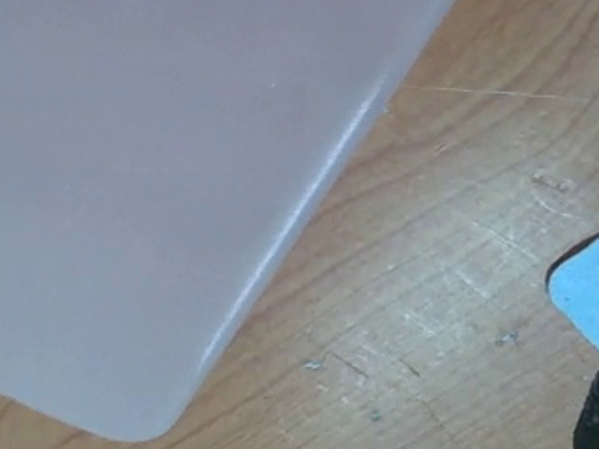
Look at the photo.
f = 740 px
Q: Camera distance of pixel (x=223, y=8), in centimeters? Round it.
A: 11 cm
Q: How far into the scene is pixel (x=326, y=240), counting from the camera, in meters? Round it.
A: 0.17 m
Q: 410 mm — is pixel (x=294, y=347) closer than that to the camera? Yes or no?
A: yes
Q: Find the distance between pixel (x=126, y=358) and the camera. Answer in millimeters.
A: 156 mm
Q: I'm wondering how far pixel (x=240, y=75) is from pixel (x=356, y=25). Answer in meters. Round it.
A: 0.02 m
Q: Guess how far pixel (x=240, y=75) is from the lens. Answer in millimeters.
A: 119 mm
